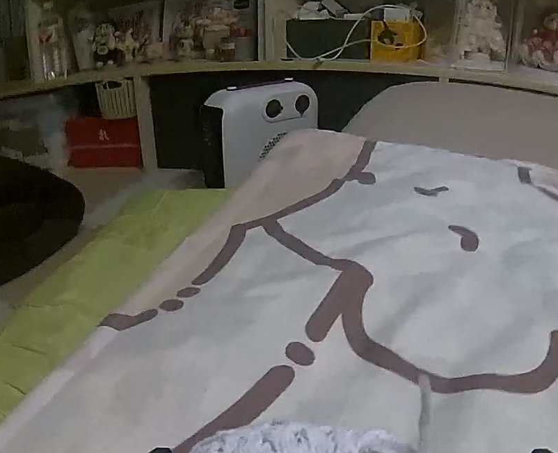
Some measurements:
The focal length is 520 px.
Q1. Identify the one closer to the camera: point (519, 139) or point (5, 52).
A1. point (519, 139)

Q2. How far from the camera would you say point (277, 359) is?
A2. ~22.9 centimeters

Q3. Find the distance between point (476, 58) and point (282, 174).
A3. ~74.1 centimeters

